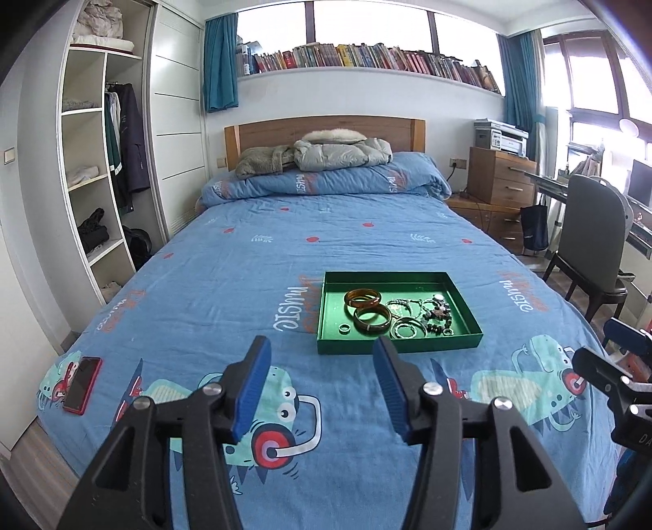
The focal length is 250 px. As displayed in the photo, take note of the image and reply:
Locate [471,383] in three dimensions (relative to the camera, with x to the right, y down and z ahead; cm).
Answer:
(24.1, 17.7, 32.7)

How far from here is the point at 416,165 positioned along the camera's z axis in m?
1.422

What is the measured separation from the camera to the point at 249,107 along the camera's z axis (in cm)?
160.4

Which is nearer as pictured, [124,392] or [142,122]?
[124,392]

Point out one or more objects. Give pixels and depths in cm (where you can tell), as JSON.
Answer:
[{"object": "small ring", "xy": [344, 328]}, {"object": "blue bed", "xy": [253, 277], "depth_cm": 63.4}]

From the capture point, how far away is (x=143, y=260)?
1321 mm

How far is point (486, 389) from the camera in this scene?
312mm

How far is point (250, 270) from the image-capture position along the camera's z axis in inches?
26.33

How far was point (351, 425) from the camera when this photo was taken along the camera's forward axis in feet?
0.989

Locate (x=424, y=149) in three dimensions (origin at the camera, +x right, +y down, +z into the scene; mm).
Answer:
(794, -983, 1674)

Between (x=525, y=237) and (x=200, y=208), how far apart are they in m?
2.330

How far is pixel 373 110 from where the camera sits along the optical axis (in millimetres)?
1604

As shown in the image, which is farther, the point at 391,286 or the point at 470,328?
the point at 391,286

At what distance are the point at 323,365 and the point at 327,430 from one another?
11.6 cm

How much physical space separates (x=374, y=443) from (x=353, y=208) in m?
1.027

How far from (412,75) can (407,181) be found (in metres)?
1.040

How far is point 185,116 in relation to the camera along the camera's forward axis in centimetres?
137.8

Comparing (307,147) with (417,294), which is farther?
(307,147)
